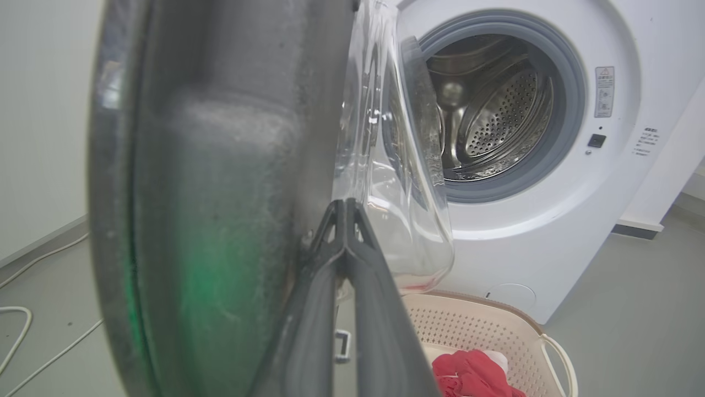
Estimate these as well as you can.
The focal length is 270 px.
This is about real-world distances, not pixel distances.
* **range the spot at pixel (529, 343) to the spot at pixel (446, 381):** 18.4 centimeters.
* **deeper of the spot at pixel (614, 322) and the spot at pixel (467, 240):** The spot at pixel (614, 322).
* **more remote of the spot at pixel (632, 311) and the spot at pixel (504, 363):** The spot at pixel (632, 311).
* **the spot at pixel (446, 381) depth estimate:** 47.7 centimeters.
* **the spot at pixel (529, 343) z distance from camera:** 51.3 centimeters.
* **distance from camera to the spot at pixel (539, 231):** 54.2 centimeters.
